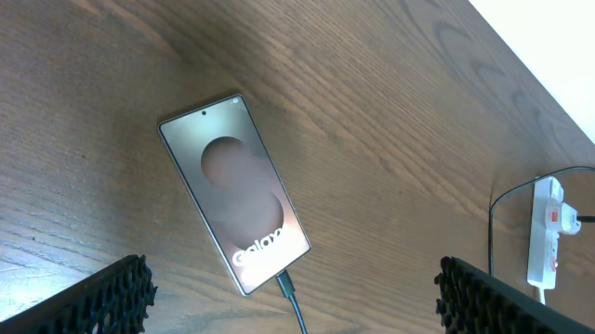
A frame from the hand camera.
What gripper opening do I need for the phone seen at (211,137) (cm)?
7.6

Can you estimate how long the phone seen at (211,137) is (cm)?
16.2

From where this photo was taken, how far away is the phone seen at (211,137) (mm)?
253

